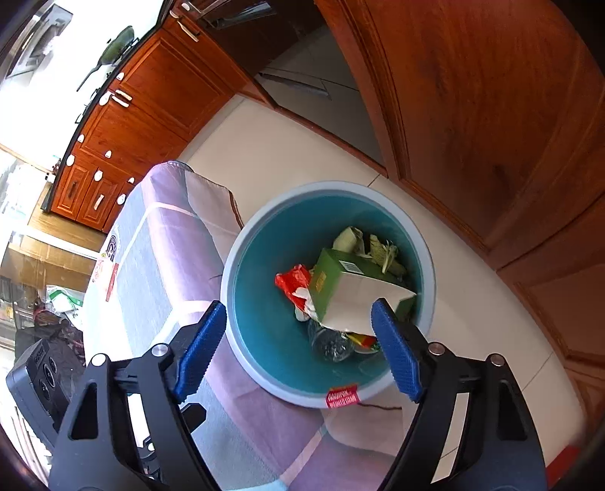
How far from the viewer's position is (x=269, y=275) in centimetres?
32.9

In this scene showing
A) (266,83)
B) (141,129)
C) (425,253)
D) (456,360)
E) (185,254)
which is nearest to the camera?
(456,360)

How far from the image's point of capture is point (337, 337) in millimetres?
293

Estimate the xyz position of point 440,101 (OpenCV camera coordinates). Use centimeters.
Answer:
(16.9, -17.0, 20.2)

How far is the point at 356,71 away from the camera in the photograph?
0.269 meters

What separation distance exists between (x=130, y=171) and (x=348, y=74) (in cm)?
134.2

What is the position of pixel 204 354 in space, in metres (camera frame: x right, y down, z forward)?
(-0.039, 0.046, 0.081)

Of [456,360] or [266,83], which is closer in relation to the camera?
[456,360]

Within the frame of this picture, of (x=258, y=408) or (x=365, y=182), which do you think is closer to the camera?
(x=258, y=408)

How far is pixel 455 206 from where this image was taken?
38.9 cm

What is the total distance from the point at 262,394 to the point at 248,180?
2.867 feet

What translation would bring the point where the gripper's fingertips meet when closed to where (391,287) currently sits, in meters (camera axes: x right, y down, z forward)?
(0.091, 0.009, 0.089)

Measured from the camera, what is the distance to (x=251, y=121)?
3.533 ft

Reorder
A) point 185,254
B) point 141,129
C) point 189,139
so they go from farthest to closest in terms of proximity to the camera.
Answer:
point 189,139
point 141,129
point 185,254

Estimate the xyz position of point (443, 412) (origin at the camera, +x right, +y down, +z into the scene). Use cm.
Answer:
(4.0, 4.7, 4.2)

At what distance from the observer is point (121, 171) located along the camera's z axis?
3.379ft

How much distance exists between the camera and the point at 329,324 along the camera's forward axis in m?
0.220

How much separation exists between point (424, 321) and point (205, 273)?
0.896 ft

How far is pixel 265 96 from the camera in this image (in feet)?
2.635

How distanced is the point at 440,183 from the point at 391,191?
27.0 cm

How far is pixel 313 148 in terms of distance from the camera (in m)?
0.827

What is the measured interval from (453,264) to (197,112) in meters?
1.412

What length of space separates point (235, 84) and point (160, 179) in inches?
35.44

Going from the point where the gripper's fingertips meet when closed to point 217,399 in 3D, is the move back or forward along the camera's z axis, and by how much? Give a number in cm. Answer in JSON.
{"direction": "forward", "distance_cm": 4.0}

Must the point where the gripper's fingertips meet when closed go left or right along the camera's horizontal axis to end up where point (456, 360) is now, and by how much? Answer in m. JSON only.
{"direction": "right", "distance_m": 0.055}

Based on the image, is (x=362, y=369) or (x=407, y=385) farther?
(x=362, y=369)

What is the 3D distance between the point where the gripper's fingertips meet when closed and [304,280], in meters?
0.212
